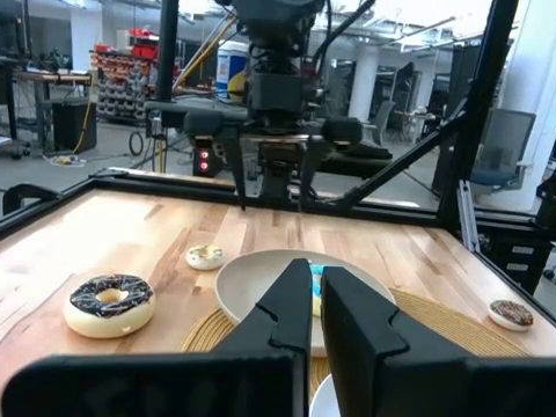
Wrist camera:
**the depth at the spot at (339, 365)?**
82 mm

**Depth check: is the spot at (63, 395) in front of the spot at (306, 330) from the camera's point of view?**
Yes

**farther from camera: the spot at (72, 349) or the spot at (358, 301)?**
The spot at (72, 349)

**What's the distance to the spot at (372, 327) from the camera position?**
67 mm

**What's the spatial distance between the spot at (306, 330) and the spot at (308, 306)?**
11 mm

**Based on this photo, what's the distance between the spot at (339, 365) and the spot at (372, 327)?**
20 mm

